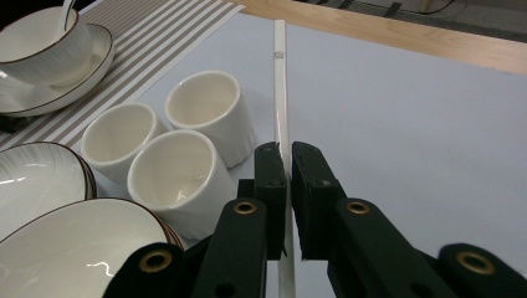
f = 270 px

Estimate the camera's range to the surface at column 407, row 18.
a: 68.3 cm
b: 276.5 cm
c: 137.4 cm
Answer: c
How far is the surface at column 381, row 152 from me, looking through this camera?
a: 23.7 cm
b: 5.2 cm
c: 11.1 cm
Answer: a
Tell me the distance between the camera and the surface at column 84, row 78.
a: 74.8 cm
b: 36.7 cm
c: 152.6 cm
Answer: b
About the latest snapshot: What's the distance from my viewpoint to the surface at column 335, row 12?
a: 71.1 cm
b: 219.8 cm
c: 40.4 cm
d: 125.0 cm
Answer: c
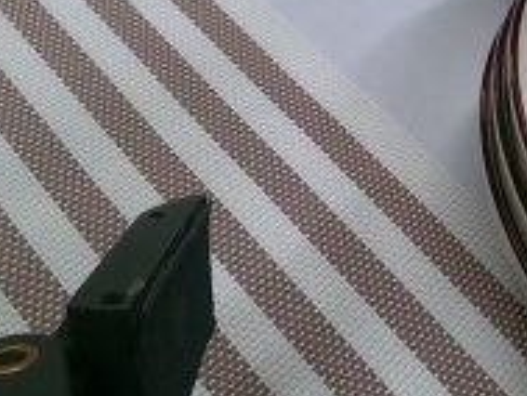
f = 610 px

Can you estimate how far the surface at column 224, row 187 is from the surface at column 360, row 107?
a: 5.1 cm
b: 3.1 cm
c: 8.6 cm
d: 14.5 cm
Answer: a
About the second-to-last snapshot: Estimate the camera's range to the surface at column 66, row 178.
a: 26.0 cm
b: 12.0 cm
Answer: a
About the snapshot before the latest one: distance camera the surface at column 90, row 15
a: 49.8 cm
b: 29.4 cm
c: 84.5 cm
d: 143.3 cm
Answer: a
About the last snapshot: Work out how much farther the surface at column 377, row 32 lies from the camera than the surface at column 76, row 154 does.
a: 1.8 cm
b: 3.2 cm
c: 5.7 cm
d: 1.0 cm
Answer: b
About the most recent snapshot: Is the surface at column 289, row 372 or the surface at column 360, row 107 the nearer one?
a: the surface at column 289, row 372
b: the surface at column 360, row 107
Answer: a
